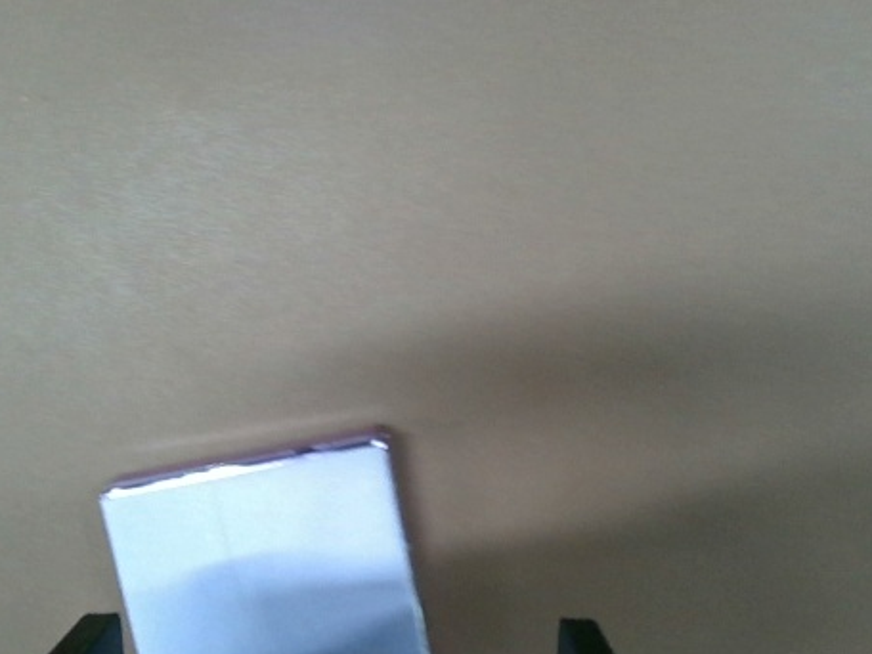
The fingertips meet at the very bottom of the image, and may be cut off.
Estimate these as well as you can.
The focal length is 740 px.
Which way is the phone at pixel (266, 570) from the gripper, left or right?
left
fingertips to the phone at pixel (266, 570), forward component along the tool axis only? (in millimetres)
24
